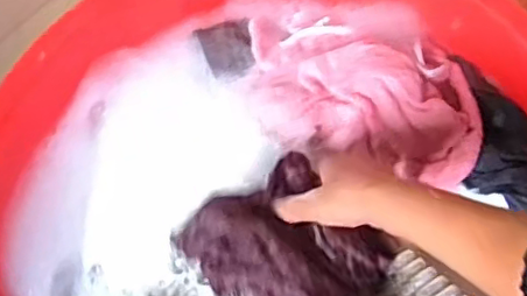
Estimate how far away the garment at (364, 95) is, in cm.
69.3
